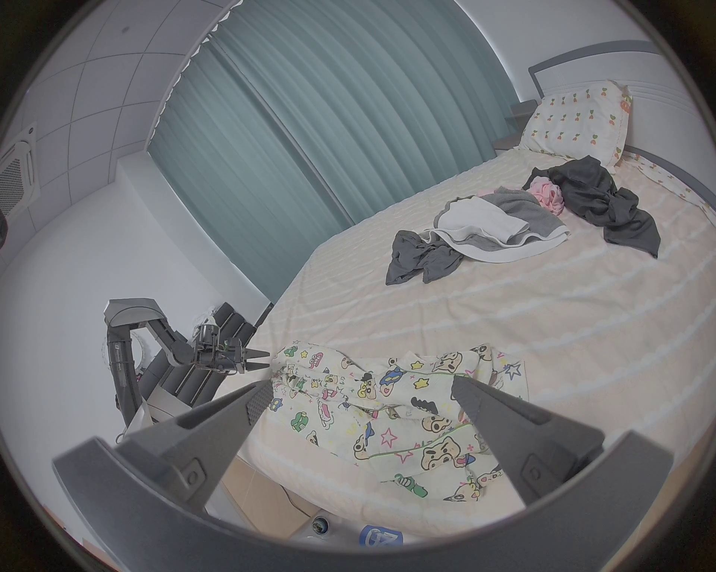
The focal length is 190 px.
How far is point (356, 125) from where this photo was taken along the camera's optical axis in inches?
46.00

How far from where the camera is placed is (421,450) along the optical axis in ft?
0.64

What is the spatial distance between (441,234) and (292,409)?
1.832 ft

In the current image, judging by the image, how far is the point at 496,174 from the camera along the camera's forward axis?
699 millimetres

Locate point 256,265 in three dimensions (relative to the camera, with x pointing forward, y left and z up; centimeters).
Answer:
(218.4, 124.1, 25.8)

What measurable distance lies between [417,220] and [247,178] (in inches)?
65.20

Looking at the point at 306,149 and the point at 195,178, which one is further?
the point at 195,178

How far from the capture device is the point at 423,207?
2.999ft

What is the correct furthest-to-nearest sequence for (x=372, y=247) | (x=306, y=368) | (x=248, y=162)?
(x=248, y=162), (x=372, y=247), (x=306, y=368)

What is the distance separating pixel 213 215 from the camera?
1.82 meters

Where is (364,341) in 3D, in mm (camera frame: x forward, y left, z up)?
(458, -16, -133)

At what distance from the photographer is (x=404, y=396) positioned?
0.25 meters

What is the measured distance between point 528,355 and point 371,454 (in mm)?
269

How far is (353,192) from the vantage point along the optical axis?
4.941ft

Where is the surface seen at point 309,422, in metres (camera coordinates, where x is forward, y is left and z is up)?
(0.337, 0.098, -0.275)

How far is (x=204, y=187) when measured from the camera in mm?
1617

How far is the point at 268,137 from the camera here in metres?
1.28

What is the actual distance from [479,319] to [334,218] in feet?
5.15

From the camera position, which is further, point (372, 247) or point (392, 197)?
point (392, 197)

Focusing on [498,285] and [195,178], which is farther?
[195,178]

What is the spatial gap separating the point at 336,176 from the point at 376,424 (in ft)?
5.37

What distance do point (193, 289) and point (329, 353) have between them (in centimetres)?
221.8

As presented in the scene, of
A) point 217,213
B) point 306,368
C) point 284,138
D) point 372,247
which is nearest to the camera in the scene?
point 306,368
